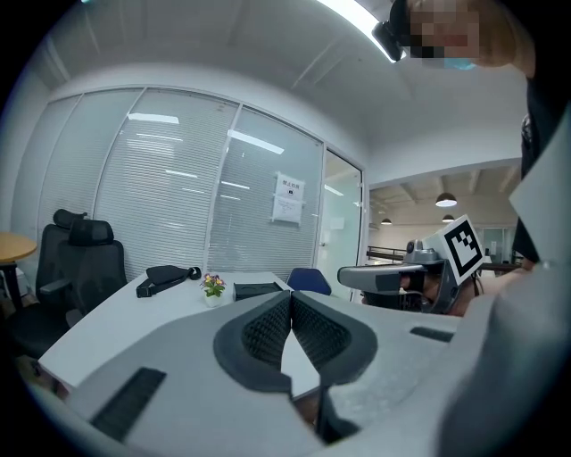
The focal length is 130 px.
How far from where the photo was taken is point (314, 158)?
1.490 m

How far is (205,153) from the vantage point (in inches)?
37.16

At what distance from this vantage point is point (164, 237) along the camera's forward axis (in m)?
0.808

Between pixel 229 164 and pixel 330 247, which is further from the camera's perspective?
pixel 330 247

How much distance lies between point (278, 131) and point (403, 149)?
1.938 m

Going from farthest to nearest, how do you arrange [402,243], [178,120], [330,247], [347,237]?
[402,243] > [347,237] > [330,247] > [178,120]

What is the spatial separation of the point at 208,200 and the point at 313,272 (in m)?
1.109

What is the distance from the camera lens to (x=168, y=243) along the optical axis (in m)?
0.821

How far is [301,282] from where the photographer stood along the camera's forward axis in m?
1.114

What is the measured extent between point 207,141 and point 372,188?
243.7 centimetres

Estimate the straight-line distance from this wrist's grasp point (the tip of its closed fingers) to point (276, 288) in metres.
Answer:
0.640

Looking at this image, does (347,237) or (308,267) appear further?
(347,237)

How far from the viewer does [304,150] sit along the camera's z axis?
142.4cm

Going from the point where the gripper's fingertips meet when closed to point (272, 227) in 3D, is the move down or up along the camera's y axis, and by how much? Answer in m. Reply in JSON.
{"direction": "up", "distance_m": 0.051}

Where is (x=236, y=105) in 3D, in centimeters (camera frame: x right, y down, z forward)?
(-50.8, -122.5, 104.2)

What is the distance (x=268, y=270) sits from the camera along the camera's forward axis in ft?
3.990

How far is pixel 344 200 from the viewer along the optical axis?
180.8 cm

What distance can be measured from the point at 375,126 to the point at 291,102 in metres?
1.832

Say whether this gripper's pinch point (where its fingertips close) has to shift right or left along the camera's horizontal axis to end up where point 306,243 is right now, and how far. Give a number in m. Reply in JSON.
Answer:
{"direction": "right", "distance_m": 0.197}

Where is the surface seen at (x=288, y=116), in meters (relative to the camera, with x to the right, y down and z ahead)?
(0.016, -1.290, 1.316)

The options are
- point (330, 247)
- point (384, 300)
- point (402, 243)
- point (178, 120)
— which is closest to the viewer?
point (384, 300)

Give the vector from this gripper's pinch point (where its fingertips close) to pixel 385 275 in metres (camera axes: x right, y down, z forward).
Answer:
(0.105, 0.002, 0.020)

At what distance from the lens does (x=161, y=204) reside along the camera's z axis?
31.38 inches

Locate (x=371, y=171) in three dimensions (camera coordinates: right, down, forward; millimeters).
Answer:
(1454, -952, 2015)

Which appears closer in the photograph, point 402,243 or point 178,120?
point 178,120

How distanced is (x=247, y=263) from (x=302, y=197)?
2.799 ft

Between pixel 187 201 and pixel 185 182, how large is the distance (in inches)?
6.02
